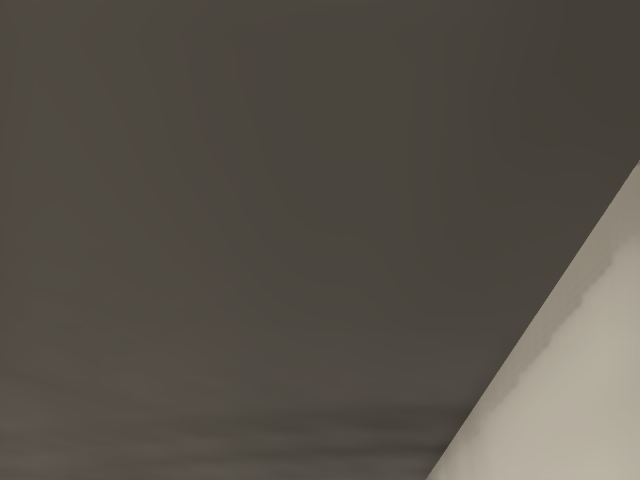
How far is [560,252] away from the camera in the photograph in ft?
0.397

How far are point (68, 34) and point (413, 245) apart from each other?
0.232 ft

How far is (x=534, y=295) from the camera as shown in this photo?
0.135 m

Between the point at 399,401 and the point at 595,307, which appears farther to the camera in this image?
the point at 399,401

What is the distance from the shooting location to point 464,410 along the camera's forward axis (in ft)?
0.646

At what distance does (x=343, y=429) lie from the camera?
0.710ft

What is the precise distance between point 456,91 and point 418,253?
4.2 cm

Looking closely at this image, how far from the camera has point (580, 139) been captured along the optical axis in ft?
0.312

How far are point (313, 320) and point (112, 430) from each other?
119 millimetres

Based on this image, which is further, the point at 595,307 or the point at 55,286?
the point at 55,286

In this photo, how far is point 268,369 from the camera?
0.174 m

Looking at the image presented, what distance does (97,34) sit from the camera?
0.082 metres

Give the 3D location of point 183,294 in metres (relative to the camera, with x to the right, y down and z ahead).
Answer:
(-0.031, 0.012, 0.139)

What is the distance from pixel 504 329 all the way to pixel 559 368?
0.022 metres

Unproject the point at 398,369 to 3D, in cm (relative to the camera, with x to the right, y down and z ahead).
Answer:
(2.2, 3.6, 17.1)

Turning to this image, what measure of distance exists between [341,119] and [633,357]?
0.060 metres

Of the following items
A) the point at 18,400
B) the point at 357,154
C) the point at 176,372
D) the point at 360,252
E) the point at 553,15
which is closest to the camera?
the point at 553,15

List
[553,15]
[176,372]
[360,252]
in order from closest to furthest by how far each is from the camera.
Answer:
[553,15], [360,252], [176,372]

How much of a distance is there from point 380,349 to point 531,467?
0.045 metres

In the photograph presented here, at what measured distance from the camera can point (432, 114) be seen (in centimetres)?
9.2

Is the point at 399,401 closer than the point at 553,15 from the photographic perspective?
No

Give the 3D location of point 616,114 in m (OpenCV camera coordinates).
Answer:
(0.044, -0.019, 0.091)

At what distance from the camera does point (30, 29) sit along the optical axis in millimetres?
81
